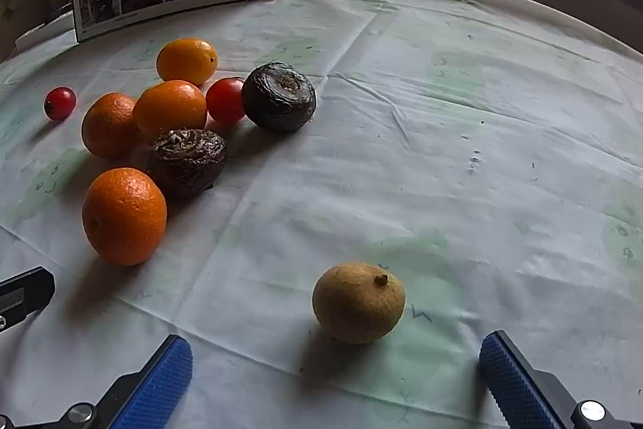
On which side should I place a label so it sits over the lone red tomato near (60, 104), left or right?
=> Left.
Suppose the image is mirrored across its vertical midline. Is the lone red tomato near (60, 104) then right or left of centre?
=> Right.
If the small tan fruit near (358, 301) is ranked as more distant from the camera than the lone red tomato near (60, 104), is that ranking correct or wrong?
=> Wrong.
